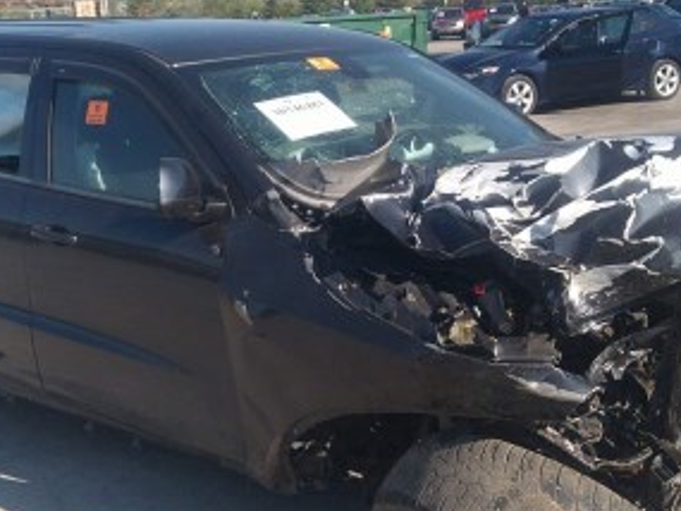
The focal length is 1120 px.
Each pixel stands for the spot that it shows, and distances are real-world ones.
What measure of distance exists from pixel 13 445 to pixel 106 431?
16.4 inches

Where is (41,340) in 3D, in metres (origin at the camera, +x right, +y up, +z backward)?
(-1.18, -0.33, -4.35)

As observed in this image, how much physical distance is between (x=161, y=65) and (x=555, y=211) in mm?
1566

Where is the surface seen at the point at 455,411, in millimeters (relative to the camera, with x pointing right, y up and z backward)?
(320, -438, -3113)

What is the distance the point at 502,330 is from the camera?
124 inches

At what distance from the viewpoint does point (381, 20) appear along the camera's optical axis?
2215cm

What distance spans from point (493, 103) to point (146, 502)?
227 cm

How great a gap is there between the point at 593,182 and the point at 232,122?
4.05ft

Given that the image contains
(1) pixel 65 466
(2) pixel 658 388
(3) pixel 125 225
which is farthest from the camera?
(1) pixel 65 466

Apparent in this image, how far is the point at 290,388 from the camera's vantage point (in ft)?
11.2

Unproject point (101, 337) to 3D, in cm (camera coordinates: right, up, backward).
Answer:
(-88, -31, -409)

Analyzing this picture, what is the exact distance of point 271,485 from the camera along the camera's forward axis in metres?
3.66

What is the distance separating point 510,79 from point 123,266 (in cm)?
1419

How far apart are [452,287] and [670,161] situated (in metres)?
0.94

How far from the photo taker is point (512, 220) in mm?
3289

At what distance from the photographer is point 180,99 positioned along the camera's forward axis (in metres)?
3.93

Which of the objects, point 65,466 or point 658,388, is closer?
point 658,388

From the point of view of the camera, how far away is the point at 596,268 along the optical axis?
3.19m

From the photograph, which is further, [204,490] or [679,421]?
[204,490]

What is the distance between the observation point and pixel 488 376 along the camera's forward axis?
3.01 meters

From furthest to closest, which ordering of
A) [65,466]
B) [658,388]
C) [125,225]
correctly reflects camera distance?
1. [65,466]
2. [125,225]
3. [658,388]

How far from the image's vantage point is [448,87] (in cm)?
489
